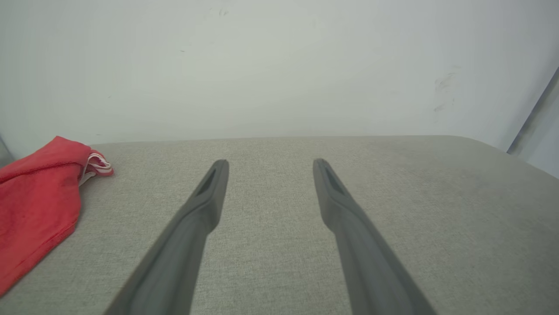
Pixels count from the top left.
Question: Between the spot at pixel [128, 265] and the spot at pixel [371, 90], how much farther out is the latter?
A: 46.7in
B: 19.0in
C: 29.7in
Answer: B: 19.0in

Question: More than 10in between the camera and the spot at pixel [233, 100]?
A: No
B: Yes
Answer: B: Yes

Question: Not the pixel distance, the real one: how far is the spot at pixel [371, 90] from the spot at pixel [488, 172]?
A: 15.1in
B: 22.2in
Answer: A: 15.1in

